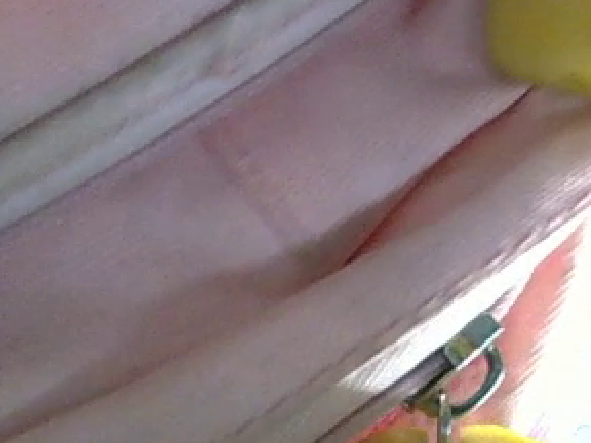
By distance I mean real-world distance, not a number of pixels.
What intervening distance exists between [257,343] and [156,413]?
12 mm

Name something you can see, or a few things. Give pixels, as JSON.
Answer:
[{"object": "zip track", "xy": [175, 93]}]

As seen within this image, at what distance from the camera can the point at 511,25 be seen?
0.306 ft

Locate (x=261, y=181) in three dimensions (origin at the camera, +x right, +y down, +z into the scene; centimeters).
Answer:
(-0.4, -0.5, 9.4)

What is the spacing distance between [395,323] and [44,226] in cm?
3.9

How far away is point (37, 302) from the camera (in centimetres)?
9.1

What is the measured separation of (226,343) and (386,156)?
1.14 inches

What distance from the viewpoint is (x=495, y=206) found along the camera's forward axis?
0.090 meters

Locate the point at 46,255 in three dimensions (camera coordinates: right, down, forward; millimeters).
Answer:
(-26, 4, 92)

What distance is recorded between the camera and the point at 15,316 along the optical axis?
3.59 inches

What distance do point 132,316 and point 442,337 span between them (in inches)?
1.35

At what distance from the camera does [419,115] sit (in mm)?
97

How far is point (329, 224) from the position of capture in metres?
0.094

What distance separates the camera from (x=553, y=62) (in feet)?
0.279

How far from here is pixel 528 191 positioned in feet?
0.297
